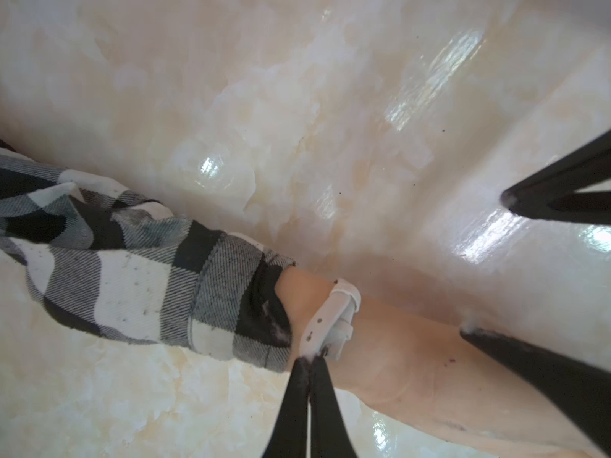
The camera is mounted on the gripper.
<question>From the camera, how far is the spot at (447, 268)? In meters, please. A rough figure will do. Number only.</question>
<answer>0.16</answer>
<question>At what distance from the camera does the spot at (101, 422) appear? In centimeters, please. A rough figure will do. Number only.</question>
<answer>23</answer>
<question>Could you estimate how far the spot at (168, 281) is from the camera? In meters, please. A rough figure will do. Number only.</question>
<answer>0.12</answer>
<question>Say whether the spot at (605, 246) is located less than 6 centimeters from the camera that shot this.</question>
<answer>no</answer>
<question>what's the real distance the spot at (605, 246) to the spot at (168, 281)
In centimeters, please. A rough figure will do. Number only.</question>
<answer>23</answer>
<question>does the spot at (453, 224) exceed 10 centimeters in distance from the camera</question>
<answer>yes</answer>
